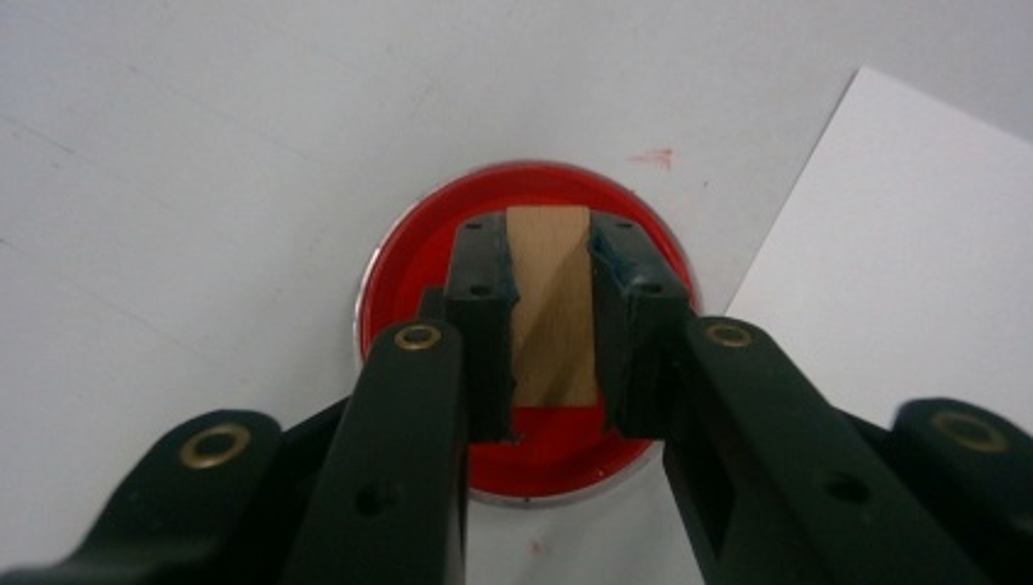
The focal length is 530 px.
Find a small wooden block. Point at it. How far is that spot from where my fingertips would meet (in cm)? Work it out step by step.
Where the fingertips would meet: at (540, 270), depth: about 10.8 cm
Small wooden block: at (554, 347), depth: about 10.2 cm
Ahead = object depth - fingertip depth = 10.2 - 10.8 = -0.6 cm
Right of the fingertips: about 0.2 cm
Down from the fingertips: about 1.5 cm
Straight-line distance = sqrt(ahead^2 + right^2 + down^2) = sqrt((-0.6)^2 + 0.2^2 + 1.5^2) = 1.6 cm
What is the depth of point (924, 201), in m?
0.136
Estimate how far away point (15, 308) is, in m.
0.139
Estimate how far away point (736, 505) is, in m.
0.062
